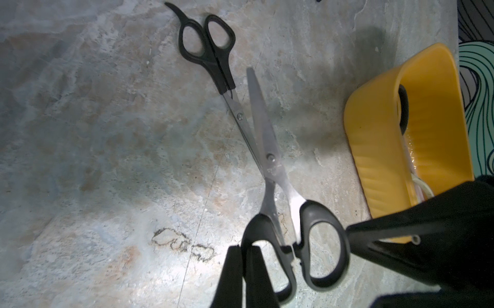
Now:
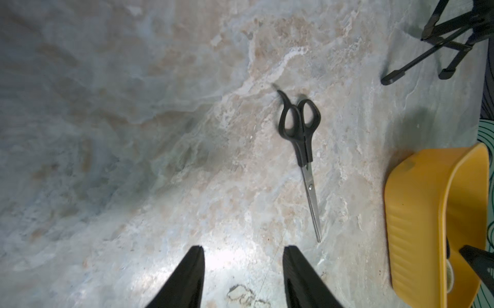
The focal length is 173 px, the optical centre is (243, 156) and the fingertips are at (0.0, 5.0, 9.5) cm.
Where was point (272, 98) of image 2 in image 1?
[167, 18]
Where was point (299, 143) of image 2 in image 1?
[211, 66]
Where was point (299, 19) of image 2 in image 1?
out of view
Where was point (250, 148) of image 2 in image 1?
[149, 74]
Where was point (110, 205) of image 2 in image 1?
out of view
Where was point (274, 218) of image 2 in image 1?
[199, 154]
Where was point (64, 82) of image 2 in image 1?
out of view
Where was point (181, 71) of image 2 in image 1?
out of view
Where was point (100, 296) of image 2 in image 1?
out of view
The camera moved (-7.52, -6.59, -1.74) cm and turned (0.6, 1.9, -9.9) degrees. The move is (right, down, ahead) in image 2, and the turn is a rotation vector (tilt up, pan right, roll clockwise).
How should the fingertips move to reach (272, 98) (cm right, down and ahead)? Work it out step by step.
Match in image 1: (167, 18)
Lens distortion: small
With the camera's turn undone = (167, 18) rotated by (-0.6, -1.9, 9.9) degrees = (186, 8)
Parallax in y = 8 - 98 = -90 px
Pixels from centre = 8 - 156 = -148 px
Depth = (focal length * move down - pixels from centre * move ahead) / parallax = (173 * (-6.59) - (-148) * (-1.74)) / (-90) = (-1140.07 - 257.52) / (-90) = -1397.59 / (-90) = 15.5 cm
Right of the camera: about 2.6 cm
Down from the camera: about -5.0 cm
Offset = (right, down, depth) - fingertips = (2.6, -5.0, 15.5) - (0.0, 5.0, 9.5) = (2.6, -10.0, 6.0) cm
Would closing now pinch that exact spot? no
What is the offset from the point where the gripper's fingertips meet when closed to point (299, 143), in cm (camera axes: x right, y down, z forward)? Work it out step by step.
Match in image 1: (211, 66)
Lens distortion: small
With the camera's turn undone = (211, 66) rotated by (-0.6, -1.9, 9.9) degrees = (221, 63)
Parallax in y = 63 - 143 = -80 px
Pixels from centre = 63 - 156 = -93 px
Depth = (focal length * move down - pixels from centre * move ahead) / parallax = (173 * (-6.59) - (-93) * (-1.74)) / (-80) = (-1140.07 - 161.82) / (-80) = -1301.89 / (-80) = 16.3 cm
Right of the camera = (x - centre x) * depth / focal length = (299 - 243) * 16.3 / 173 = 5.3 cm
Down from the camera = (y - centre y) * depth / focal length = (143 - 156) * 16.3 / 173 = -1.2 cm
Offset = (right, down, depth) - fingertips = (5.3, -1.2, 16.3) - (0.0, 5.0, 9.5) = (5.3, -6.2, 6.8) cm
Would closing now pinch that exact spot? no
